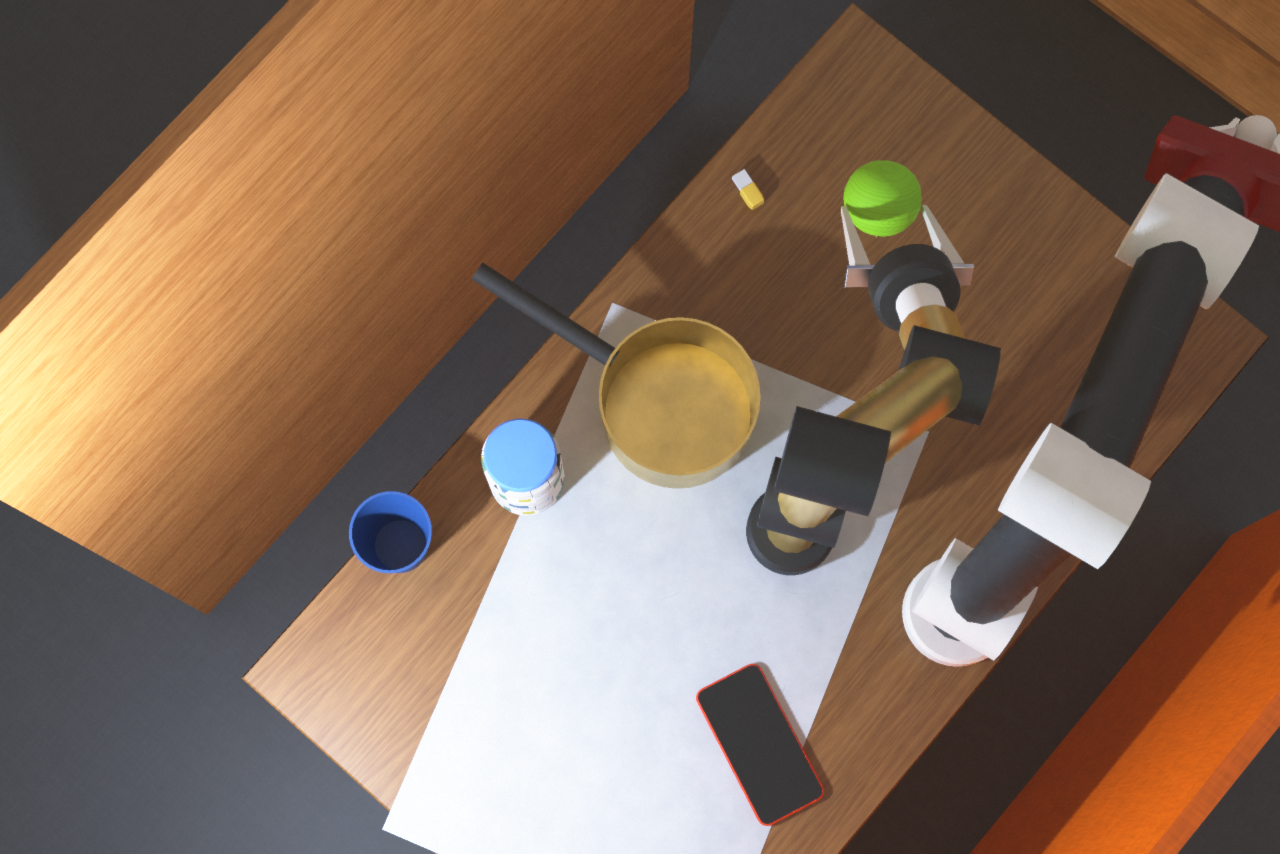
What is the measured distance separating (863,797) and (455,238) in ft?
2.94

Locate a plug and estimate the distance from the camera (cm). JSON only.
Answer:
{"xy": [748, 190], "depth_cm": 232.2}

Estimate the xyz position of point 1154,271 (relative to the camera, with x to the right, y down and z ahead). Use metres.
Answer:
(0.455, -0.138, 1.847)

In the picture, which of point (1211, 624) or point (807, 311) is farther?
point (1211, 624)

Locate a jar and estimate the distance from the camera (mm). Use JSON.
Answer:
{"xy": [523, 466], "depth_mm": 2126}

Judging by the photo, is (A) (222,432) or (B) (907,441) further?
(A) (222,432)

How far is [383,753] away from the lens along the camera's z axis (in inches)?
87.13

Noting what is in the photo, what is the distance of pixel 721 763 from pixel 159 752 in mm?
1031

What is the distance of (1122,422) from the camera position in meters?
1.77

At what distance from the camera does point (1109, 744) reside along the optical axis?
2.53m

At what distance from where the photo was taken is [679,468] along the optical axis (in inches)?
89.40

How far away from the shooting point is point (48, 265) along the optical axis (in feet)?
5.69

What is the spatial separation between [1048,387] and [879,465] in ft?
2.24

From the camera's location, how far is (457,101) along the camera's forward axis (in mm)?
2268

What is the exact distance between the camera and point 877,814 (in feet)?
9.49

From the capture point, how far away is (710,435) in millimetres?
2278

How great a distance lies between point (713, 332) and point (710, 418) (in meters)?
0.11

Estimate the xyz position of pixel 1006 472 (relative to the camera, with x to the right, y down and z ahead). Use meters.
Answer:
(0.399, 0.050, 2.276)
